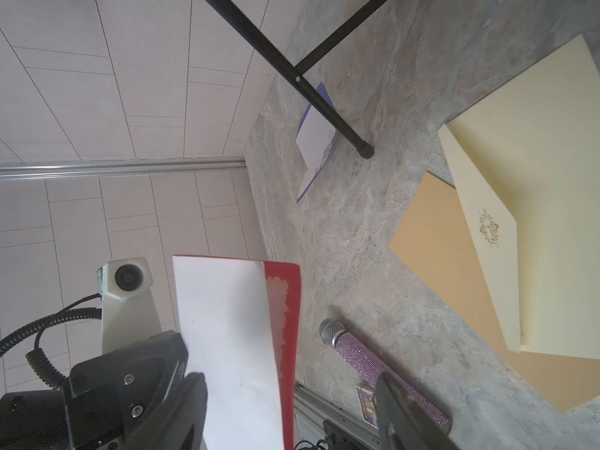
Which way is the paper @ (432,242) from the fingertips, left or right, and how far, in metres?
0.176 metres to the right
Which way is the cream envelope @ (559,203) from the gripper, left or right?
Right
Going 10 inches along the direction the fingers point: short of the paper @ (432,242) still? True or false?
False
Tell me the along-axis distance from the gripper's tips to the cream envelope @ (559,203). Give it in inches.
5.3 inches
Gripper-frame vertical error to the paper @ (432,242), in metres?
0.055 metres down
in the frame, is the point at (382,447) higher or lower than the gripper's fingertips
Lower
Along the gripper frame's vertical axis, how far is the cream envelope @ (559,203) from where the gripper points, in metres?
0.020 metres up
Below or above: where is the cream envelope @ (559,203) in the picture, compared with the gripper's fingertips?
Above
